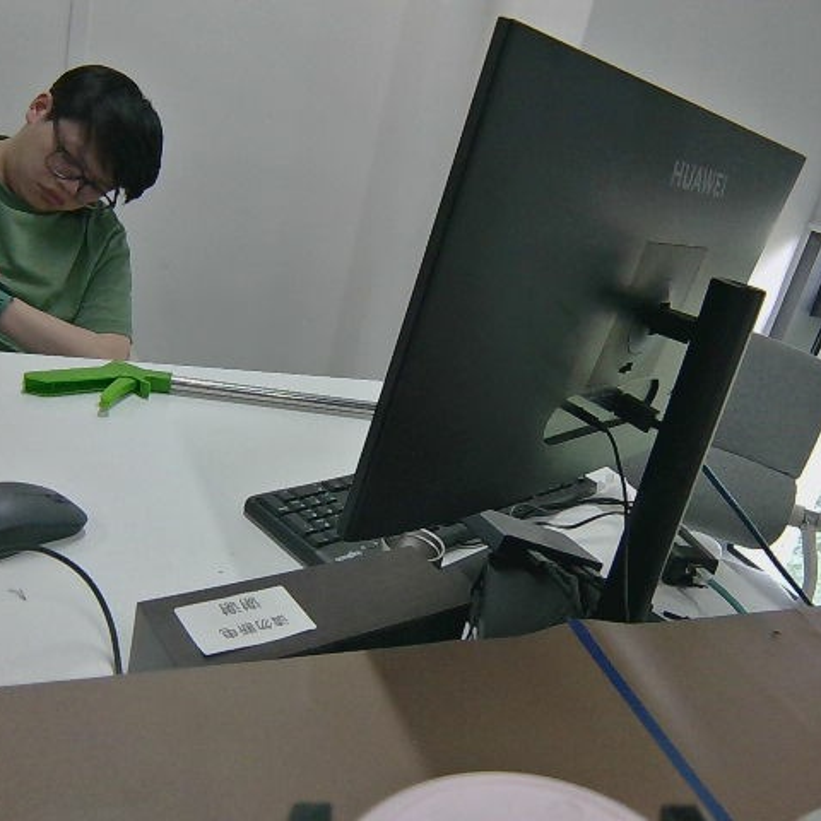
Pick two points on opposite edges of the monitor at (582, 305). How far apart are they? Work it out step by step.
Physical size ≈ 31.3 cm
Endpoints: (522, 498), (652, 85)
Size in pixels = √((652 − 522)² + (498 − 85)²) = 433 px
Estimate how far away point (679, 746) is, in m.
0.449
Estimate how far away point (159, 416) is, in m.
0.902
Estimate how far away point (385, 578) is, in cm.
59.4
